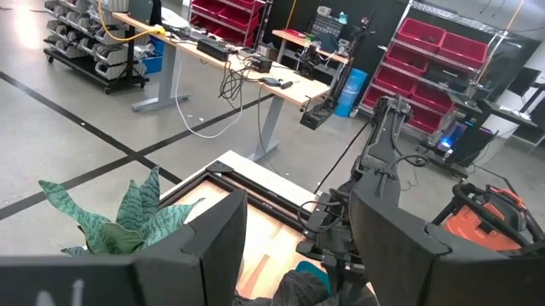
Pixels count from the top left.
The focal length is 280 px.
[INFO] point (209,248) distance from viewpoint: 6 cm
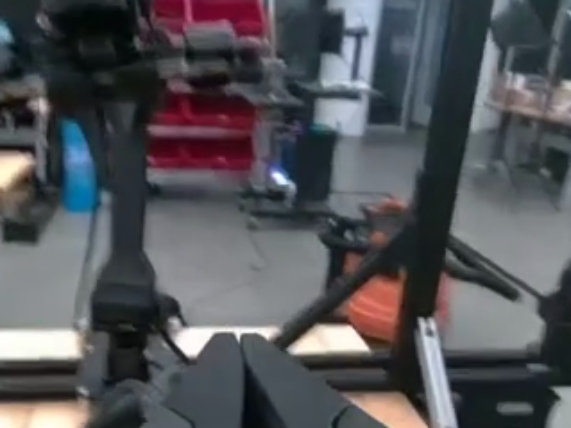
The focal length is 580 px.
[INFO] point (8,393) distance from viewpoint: 66 cm
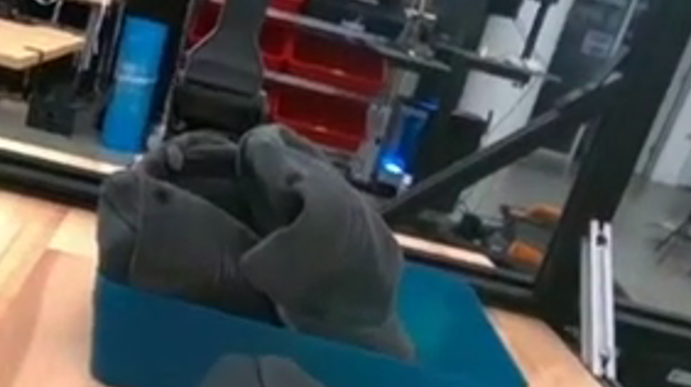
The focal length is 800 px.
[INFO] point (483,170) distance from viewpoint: 79 cm
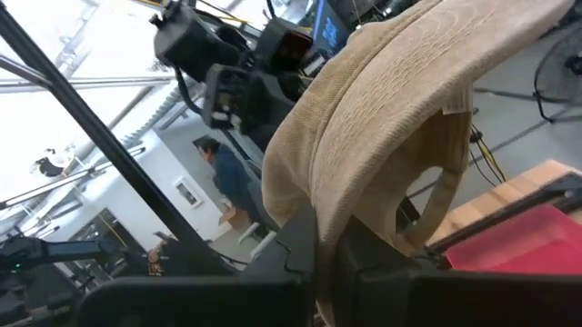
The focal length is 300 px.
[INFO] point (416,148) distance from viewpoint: 15 cm
